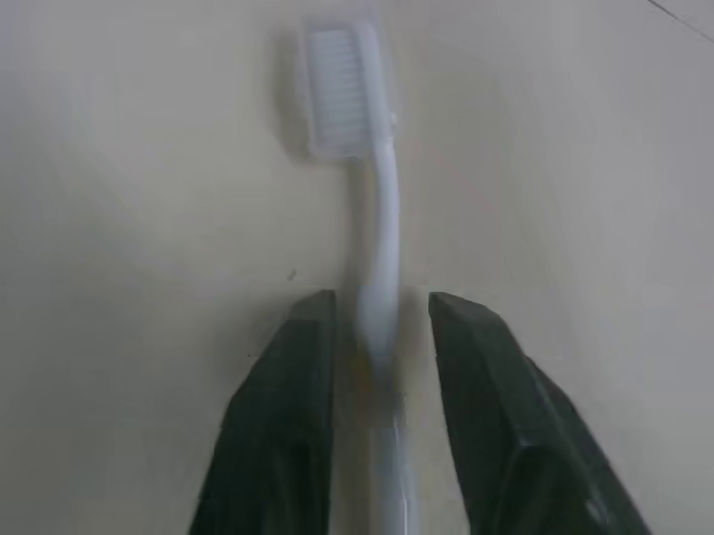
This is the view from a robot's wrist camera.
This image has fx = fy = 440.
From where this photo was taken, how far away is the spot at pixel [569, 422]? Report lengths in metres.
Answer: 0.063 metres.
The spot at pixel [310, 185] vs the spot at pixel [442, 397]: is the first one farther from the camera? Answer yes or no.
Answer: Yes.
Distance of the spot at pixel [397, 368] from the lens? Report lengths in metres.
Answer: 0.098 metres.
Is the spot at pixel [223, 421] further back in the scene than the spot at pixel [112, 271]? Answer yes or no.
Answer: No.
need distance the spot at pixel [310, 185] to the spot at pixel [223, 421]
Report lengths in metres.
Answer: 0.060 metres.
